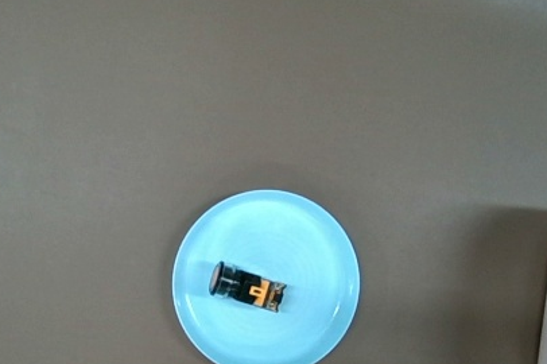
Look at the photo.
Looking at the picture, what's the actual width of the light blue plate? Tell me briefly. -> 18.5 centimetres or so.
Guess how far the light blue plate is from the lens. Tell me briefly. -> I'd estimate 52.7 centimetres.
